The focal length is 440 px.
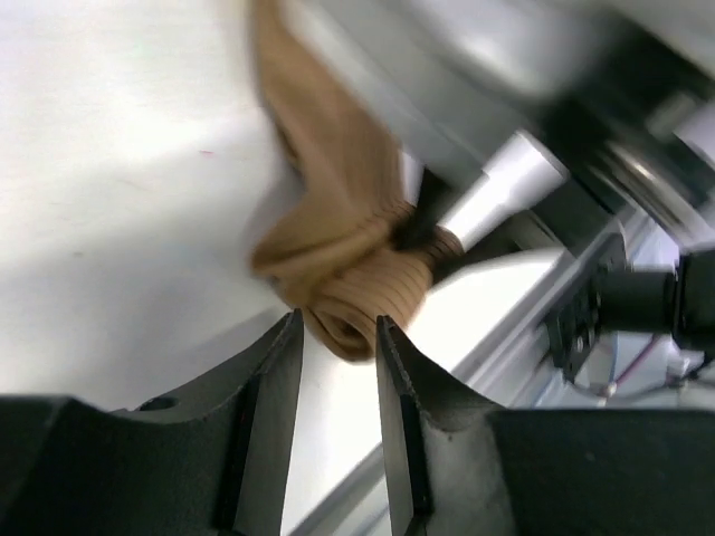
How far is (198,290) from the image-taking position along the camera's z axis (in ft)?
0.52

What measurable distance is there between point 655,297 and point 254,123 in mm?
362

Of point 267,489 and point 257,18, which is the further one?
point 257,18

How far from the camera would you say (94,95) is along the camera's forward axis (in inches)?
5.31

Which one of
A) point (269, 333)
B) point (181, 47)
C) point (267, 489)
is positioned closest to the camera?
point (267, 489)

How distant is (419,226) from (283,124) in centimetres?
6.9

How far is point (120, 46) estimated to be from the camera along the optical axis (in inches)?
5.52

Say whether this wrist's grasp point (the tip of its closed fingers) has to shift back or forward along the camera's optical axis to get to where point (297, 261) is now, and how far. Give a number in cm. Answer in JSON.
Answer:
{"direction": "forward", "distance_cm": 2.2}

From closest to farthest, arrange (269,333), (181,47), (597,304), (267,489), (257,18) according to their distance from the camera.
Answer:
(267,489)
(269,333)
(181,47)
(257,18)
(597,304)

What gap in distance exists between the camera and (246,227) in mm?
171

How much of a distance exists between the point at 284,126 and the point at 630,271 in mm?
362

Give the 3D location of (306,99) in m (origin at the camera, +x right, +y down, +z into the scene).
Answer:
(-0.021, -0.072, 0.183)

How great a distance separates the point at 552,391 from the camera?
1.164 ft

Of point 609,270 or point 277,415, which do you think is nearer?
point 277,415

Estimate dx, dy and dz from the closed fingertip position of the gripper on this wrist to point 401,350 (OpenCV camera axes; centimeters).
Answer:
(1.7, 0.2, -4.2)

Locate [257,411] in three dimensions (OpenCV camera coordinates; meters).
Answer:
(-0.017, 0.025, 0.076)

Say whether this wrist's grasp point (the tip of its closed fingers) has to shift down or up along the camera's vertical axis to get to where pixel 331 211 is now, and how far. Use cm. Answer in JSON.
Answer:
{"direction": "up", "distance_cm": 4.3}

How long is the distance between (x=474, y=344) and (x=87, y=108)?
0.794 feet

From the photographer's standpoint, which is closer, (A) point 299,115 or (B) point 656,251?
(A) point 299,115

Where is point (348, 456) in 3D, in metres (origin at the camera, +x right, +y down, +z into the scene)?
(-0.004, 0.088, 0.208)

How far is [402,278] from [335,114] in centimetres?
8.0

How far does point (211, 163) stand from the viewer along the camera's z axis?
0.16 meters

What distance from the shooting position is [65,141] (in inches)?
5.11

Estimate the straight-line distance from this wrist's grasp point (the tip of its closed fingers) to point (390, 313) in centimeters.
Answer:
3.2

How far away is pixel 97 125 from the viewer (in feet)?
0.45

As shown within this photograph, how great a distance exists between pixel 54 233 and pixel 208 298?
0.05 m

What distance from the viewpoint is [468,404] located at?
0.07 meters
